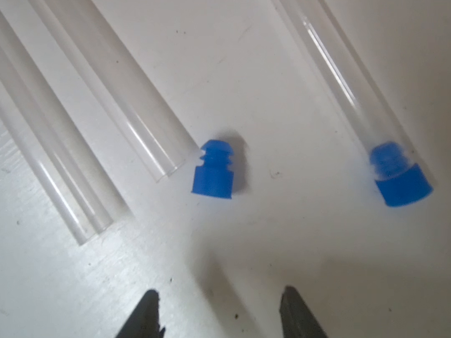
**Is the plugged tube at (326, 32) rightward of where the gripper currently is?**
yes

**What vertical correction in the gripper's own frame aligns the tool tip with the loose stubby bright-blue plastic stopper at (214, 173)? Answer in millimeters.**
It's 31 mm up.

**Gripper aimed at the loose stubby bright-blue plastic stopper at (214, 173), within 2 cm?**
no

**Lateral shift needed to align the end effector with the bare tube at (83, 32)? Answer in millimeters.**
For the bare tube at (83, 32): 58 mm left.

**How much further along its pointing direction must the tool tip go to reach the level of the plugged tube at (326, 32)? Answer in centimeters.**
Around 6.4 cm forward.

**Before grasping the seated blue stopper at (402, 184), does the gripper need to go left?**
no

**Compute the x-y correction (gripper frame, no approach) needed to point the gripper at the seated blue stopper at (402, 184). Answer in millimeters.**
The gripper should go 72 mm right and 27 mm up.

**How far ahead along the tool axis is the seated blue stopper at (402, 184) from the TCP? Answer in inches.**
1.2 in ahead.

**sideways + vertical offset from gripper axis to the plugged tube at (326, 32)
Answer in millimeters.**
To center the plugged tube at (326, 32) on the tool axis, the gripper moves 47 mm right and 75 mm up.

